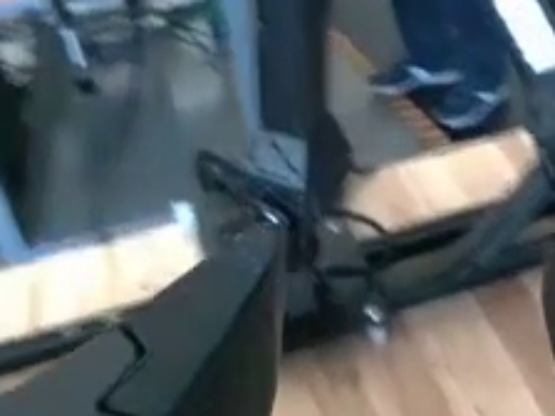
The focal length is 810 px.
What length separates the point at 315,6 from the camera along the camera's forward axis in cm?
46.5

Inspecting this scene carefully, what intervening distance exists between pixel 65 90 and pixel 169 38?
0.421 m

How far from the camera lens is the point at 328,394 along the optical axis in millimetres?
584

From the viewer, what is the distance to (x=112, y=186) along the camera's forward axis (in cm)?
222.6

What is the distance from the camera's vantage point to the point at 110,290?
702 mm

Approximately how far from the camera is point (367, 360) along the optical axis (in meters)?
0.602

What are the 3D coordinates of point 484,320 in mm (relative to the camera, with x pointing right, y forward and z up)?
(159, 611, -86)

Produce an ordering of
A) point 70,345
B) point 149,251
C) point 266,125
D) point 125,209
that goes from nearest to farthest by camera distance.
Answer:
point 266,125, point 70,345, point 149,251, point 125,209

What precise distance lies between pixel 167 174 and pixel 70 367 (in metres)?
2.185

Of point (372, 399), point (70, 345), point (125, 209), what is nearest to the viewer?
point (372, 399)

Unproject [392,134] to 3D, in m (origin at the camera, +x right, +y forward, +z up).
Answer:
(0.323, 2.203, 0.204)

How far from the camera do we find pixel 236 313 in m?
0.079

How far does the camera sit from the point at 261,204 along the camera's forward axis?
0.564 metres

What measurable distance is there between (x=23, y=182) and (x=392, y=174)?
5.587ft

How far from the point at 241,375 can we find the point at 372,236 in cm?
60.8

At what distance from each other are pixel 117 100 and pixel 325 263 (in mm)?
2080

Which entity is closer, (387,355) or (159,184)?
(387,355)

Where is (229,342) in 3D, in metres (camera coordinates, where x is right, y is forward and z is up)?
(-0.004, 0.076, -0.012)

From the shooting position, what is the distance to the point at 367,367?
59.5cm

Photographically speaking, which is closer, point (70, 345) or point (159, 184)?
point (70, 345)

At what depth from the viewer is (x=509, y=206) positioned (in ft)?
2.007

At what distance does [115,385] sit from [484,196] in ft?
2.231
